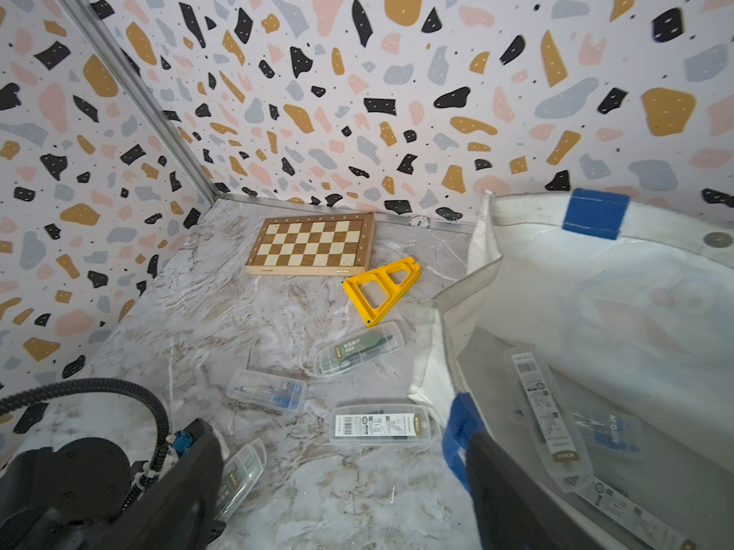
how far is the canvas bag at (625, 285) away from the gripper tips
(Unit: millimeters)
About 313 millimeters
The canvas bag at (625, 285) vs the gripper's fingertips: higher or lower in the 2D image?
Higher
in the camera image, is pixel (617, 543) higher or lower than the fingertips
Lower
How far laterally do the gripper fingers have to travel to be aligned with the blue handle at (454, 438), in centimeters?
Right by 6.9 centimeters
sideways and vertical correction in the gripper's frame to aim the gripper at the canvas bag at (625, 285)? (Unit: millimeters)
Right by 251 millimeters, then down by 45 millimeters
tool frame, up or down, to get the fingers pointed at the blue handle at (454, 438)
Down
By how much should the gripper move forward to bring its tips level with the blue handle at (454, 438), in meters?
About 0.071 meters
